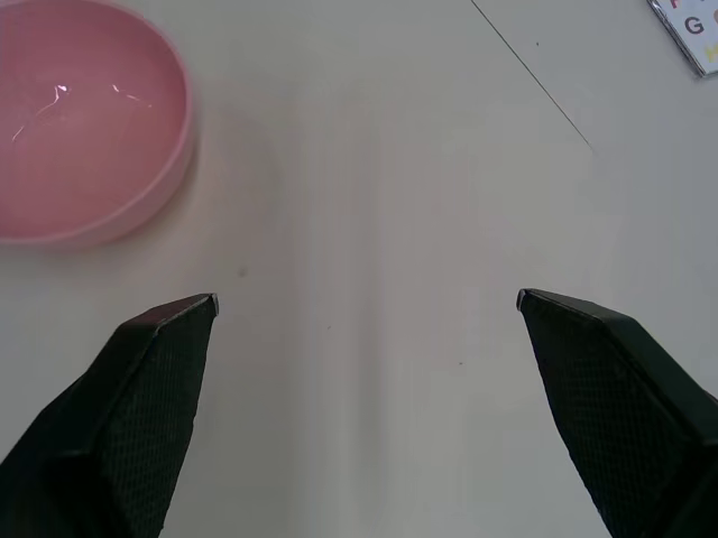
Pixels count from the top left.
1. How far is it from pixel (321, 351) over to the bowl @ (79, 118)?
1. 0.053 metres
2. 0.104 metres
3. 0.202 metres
3
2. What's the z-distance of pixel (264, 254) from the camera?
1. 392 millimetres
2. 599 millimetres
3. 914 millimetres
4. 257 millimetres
4
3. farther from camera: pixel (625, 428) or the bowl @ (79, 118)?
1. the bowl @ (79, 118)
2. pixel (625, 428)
1
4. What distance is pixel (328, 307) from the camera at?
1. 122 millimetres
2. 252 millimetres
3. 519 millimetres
2
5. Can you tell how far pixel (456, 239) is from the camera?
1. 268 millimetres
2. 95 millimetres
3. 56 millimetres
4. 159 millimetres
1
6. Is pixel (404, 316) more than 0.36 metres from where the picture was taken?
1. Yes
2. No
2
